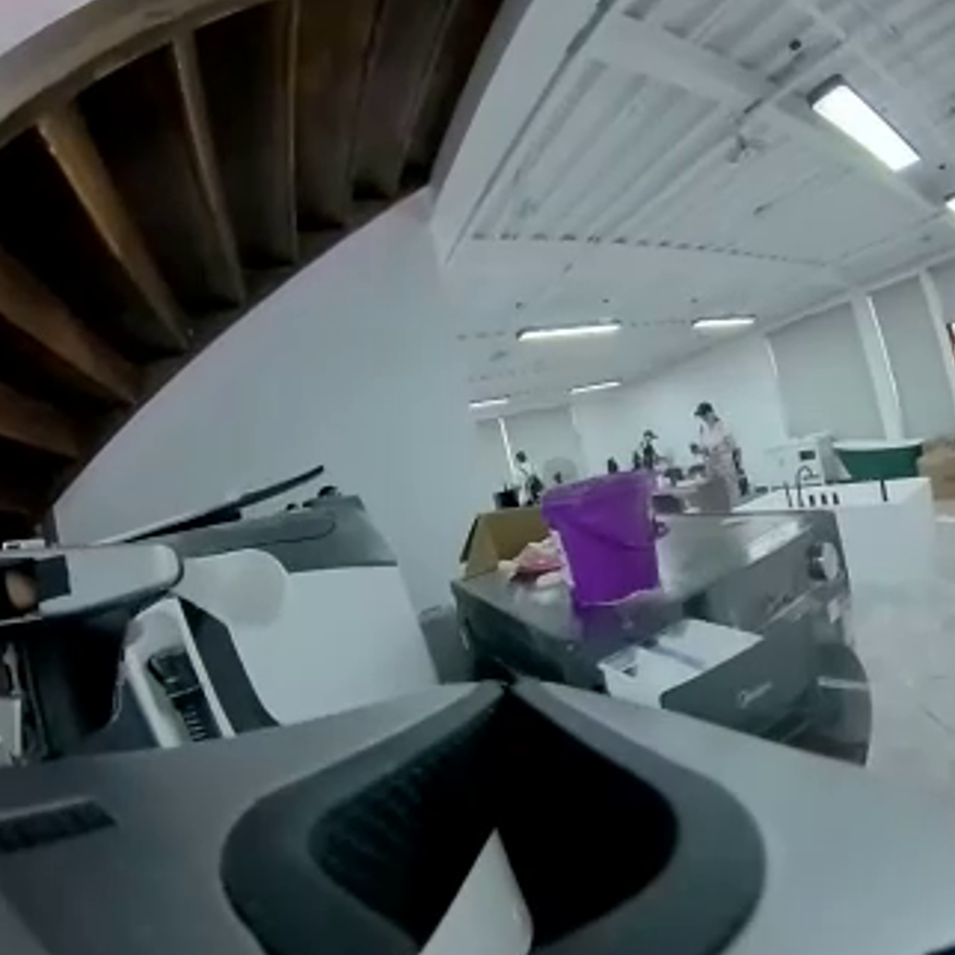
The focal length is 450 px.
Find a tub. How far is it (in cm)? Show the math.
Pixel: (603, 535)
Opposite edges: (564, 552), (654, 522)
Span in the image = √((654 - 564)² + (552 - 522)²) = 95 px
True span ≈ 13.1 cm
Distance = focal length · true span / span in the image = 450 · 13.1 / 95 = 62.1 cm
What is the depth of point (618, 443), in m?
5.366
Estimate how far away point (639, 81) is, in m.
1.624
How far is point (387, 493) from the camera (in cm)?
183.7
